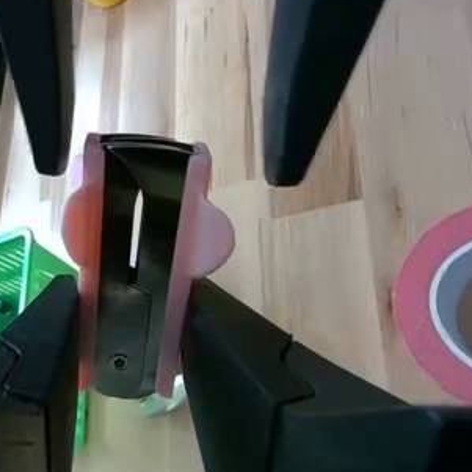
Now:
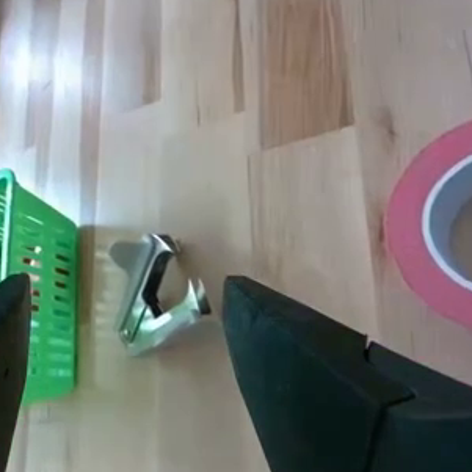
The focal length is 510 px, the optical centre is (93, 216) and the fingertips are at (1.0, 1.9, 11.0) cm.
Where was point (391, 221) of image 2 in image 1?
[399, 295]
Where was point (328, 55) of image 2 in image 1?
[336, 131]
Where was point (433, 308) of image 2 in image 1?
[439, 383]
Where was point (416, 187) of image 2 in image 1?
[423, 264]
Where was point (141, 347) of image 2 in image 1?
[154, 407]
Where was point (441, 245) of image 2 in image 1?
[448, 322]
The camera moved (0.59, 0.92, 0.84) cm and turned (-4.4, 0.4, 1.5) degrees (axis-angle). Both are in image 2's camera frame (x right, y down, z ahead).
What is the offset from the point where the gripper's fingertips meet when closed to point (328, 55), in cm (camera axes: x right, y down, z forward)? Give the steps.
In image 1: (336, 131)
Lens distortion: small
Without the rotation = (336, 131) rotated by (4.4, -0.4, -1.5) degrees = (333, 84)
Disparity in y = 84 - 55 = 29 px
Pixels from centre = 84 - 216 = -132 px
Depth = (focal length · move down - pixels from centre · move ahead) / disparity = (510 · 0.92 - (-132) · 0.84) / 29 = (469.2 - (-110.88)) / 29 = 580.08 / 29 = 20.0 cm
Right of the camera = (x - centre x) · depth / focal length = (328 - 93) · 20.0 / 510 = 9.2 cm
Down from the camera = (y - centre y) · depth / focal length = (55 - 216) · 20.0 / 510 = -6.3 cm
Offset = (right, down, depth) - fingertips = (9.2, -6.3, 20.0) - (1.0, 1.9, 11.0) = (8.2, -8.2, 9.0) cm
Would closing now pinch that exact spot? no
